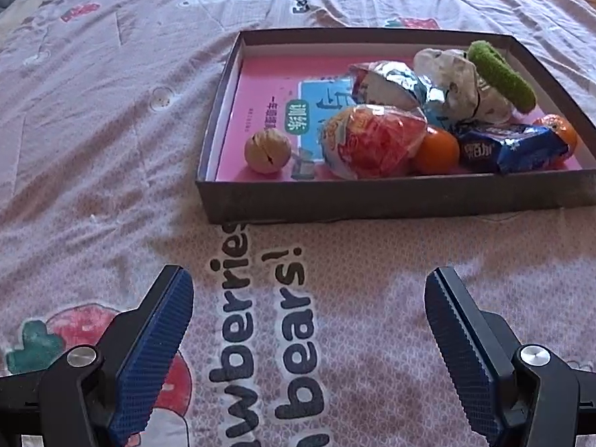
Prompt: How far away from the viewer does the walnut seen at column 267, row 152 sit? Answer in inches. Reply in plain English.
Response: From where the picture was taken, the walnut seen at column 267, row 152 is about 11 inches away.

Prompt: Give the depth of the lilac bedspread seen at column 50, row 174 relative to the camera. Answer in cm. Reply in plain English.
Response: In camera coordinates, the lilac bedspread seen at column 50, row 174 has a depth of 28 centimeters.

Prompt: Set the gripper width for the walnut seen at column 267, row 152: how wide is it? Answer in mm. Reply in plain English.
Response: To fit around the walnut seen at column 267, row 152, the fingers should spread 32 millimeters.

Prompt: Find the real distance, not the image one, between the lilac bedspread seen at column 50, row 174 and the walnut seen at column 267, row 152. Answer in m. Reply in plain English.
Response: The walnut seen at column 267, row 152 lies at a distance from the lilac bedspread seen at column 50, row 174 of about 0.18 meters.

